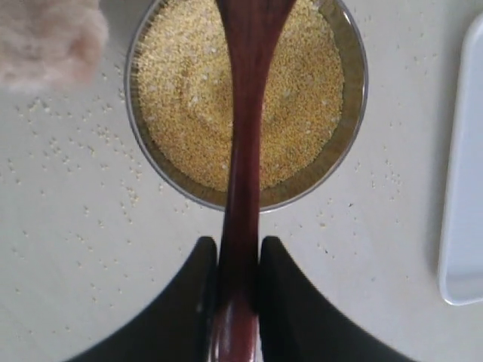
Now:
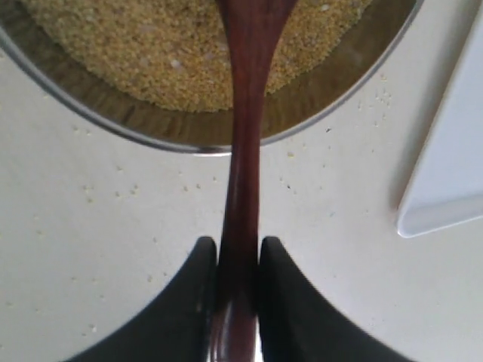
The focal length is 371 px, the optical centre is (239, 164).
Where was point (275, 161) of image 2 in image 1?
[311, 229]
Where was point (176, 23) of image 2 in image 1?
[225, 146]
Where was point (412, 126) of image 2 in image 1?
[429, 200]
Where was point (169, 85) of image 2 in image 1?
[221, 178]
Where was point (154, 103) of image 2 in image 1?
[214, 188]
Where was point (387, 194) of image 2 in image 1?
[424, 261]
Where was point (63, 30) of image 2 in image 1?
[171, 154]
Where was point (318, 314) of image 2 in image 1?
on the gripper
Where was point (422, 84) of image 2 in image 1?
[426, 167]
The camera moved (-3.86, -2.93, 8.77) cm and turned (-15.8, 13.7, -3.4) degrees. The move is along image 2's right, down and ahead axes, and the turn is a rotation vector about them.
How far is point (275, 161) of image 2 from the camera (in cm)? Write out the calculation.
In image 1: (311, 229)
Lens distortion: small
Without the rotation = (311, 229) rotated by (15.8, -13.7, 3.4) degrees = (220, 127)
Parallax in x = 220 - 275 = -55 px
Pixels from centre = 220 - 239 = -19 px
Depth = (focal length * move right - pixels from centre * move ahead) / parallax = (371 * (-3.86) - (-19) * 8.77) / (-55) = (-1432.06 - (-166.63)) / (-55) = -1265.43 / (-55) = 23.0 cm
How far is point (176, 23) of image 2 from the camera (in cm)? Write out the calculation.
In image 1: (225, 146)
Lens distortion: small
Without the rotation = (225, 146) rotated by (15.8, -13.7, 3.4) degrees = (134, 32)
Parallax in x = 134 - 176 = -42 px
Pixels from centre = 134 - 239 = -105 px
Depth = (focal length * move right - pixels from centre * move ahead) / parallax = (371 * (-3.86) - (-105) * 8.77) / (-42) = (-1432.06 - (-920.85)) / (-42) = -511.21 / (-42) = 12.2 cm
